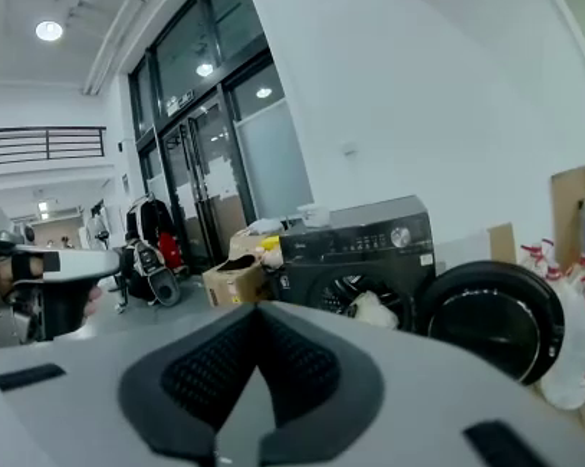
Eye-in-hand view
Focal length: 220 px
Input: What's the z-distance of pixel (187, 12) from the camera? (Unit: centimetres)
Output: Approximately 213.2 centimetres
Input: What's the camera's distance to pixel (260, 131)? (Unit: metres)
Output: Approximately 2.180 metres
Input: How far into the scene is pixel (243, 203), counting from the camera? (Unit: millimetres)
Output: Approximately 2459 millimetres
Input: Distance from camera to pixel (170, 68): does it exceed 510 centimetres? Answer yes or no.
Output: No
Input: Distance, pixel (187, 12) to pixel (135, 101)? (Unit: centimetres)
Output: Approximately 216.7 centimetres
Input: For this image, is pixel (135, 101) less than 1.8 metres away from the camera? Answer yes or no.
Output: No
